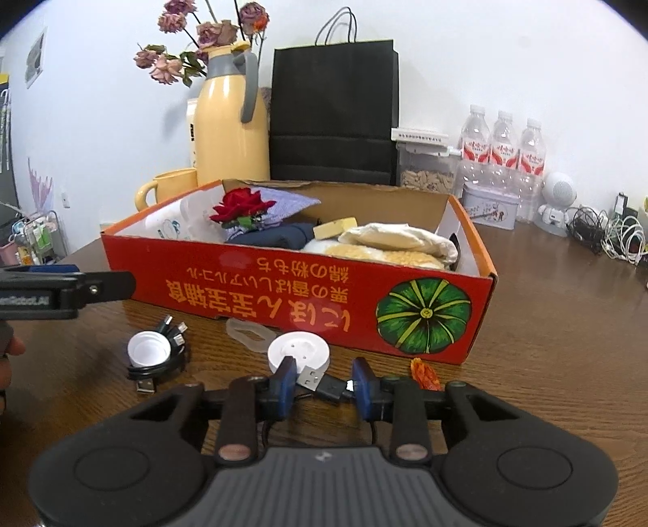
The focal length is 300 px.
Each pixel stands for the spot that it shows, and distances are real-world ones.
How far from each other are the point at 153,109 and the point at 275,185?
0.718m

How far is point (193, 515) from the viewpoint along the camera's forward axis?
36 millimetres

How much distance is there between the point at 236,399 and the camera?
0.078 meters

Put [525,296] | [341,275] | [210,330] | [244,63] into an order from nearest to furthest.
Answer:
[341,275] < [210,330] < [525,296] < [244,63]

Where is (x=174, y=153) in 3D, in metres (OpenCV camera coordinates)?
(-0.461, -0.426, 0.770)

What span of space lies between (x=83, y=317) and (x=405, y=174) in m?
0.528

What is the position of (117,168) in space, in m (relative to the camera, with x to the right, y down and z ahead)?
(-0.789, -0.470, 0.873)

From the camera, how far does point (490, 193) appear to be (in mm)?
451

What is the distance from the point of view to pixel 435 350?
0.616 feet

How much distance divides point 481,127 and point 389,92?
8.25 inches

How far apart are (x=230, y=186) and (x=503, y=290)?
0.385 m

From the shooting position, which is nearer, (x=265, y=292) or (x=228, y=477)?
(x=228, y=477)

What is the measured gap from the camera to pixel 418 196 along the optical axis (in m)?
0.349

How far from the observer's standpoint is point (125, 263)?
0.230m

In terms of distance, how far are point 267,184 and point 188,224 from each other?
0.580 feet

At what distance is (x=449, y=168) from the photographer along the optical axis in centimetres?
46.4

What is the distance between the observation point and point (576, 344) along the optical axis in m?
0.202

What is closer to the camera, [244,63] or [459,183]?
[244,63]

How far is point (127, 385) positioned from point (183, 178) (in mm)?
440

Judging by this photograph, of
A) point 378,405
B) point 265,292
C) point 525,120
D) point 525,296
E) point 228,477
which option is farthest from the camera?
point 525,120

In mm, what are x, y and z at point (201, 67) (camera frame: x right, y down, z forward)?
(-281, -512, 502)

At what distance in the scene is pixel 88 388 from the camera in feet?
0.526
